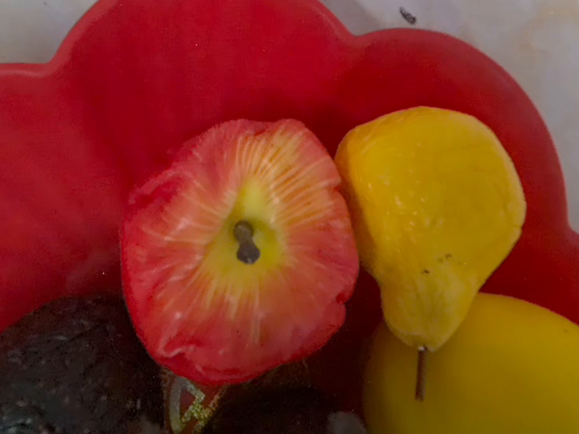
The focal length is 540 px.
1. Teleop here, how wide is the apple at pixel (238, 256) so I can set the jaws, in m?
Best guess: 0.060 m.
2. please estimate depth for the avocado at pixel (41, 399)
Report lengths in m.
0.123 m.
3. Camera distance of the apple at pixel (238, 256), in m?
0.130 m or so.
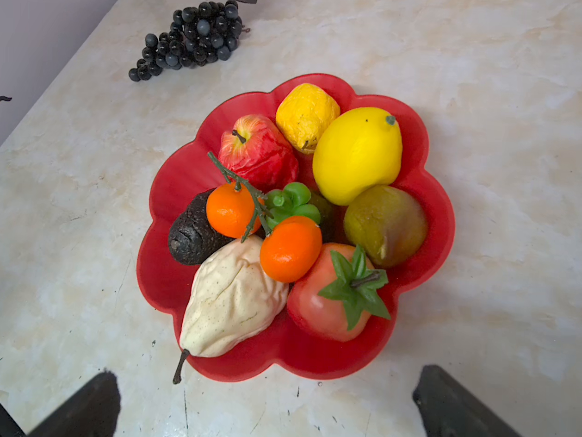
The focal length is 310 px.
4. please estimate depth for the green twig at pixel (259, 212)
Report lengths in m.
0.216 m.
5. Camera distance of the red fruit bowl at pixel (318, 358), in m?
0.197 m or so.
